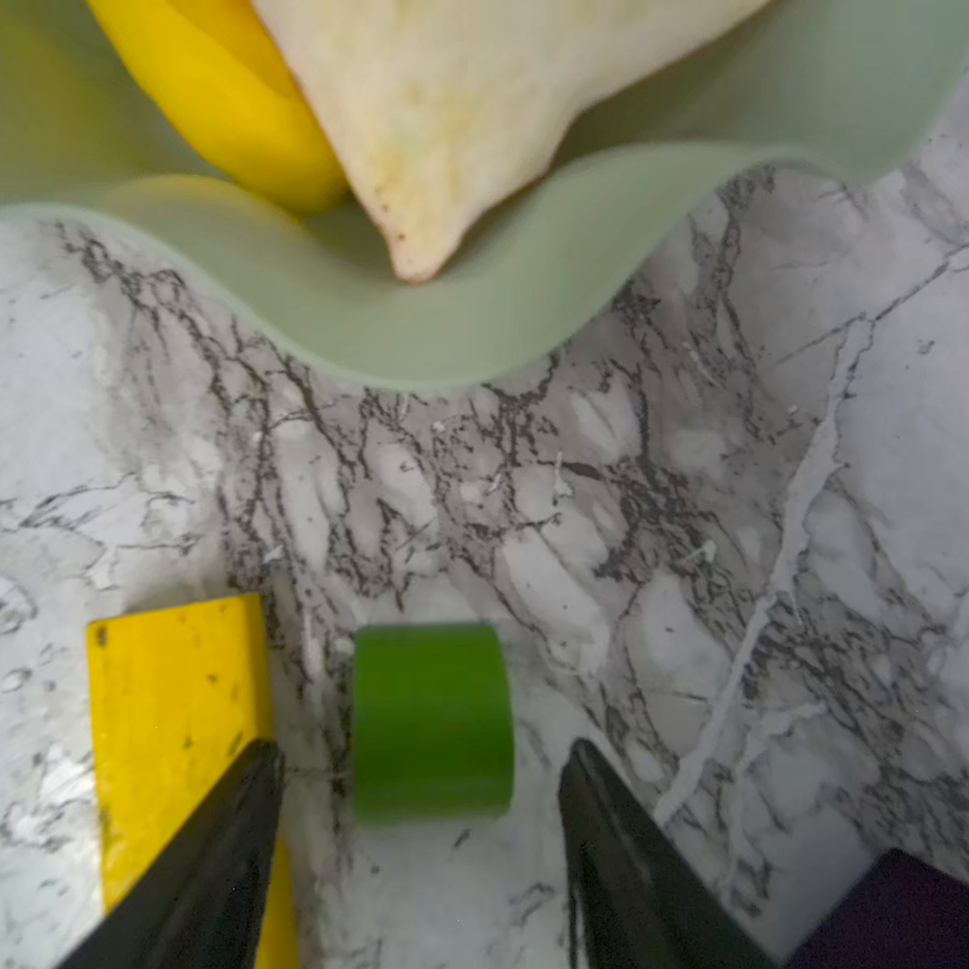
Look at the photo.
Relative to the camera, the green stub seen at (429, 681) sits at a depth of 10.4cm.
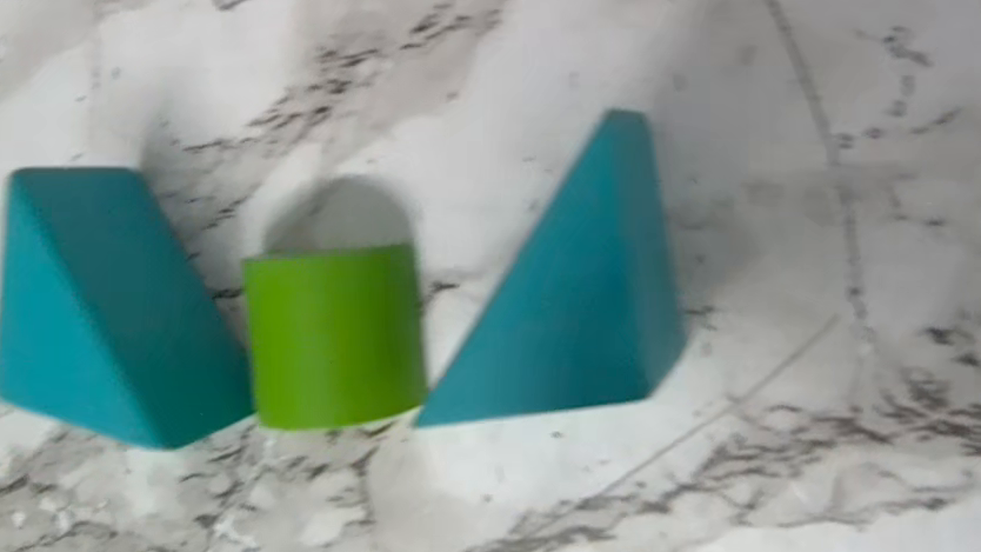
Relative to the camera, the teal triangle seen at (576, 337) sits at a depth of 12.5cm.
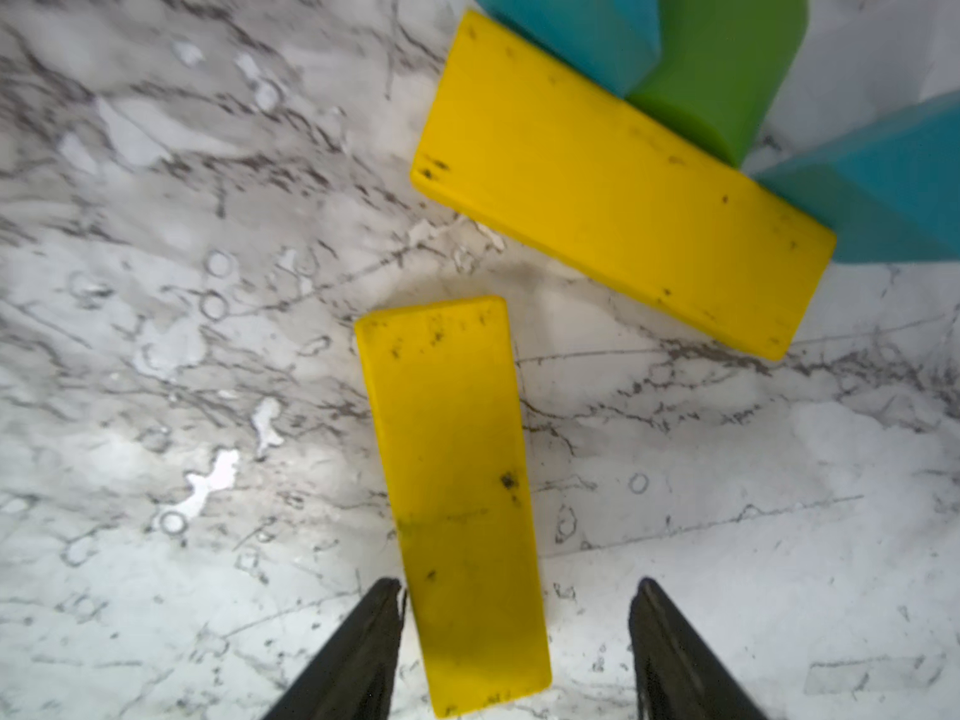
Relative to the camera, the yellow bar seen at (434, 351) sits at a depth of 8.3cm.
